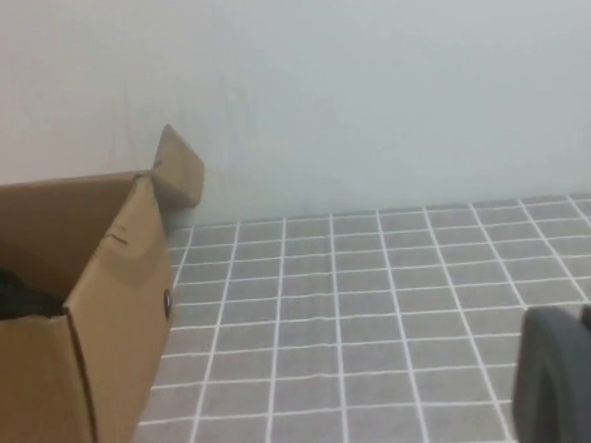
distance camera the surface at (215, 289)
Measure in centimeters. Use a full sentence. In this image, the depth of the surface at (215, 289) is roughly 66 cm.
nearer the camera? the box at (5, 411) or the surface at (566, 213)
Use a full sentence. Measured from the camera, the closer of the box at (5, 411) and the surface at (566, 213) is the box at (5, 411).
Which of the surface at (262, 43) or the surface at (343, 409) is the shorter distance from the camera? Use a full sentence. Of the surface at (262, 43) and the surface at (343, 409), the shallower in depth is the surface at (343, 409).
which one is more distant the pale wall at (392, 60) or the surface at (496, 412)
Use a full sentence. Between the surface at (496, 412) and the pale wall at (392, 60), the one that lies farther from the camera is the pale wall at (392, 60).
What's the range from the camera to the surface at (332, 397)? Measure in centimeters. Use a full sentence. The estimated depth of the surface at (332, 397) from the camera is 50 cm.
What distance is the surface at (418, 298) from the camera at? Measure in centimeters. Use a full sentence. In this image, the depth of the surface at (418, 298) is roughly 61 cm.
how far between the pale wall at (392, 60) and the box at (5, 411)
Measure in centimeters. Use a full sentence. The Euclidean distance from the pale wall at (392, 60) to the box at (5, 411) measures 48 cm.
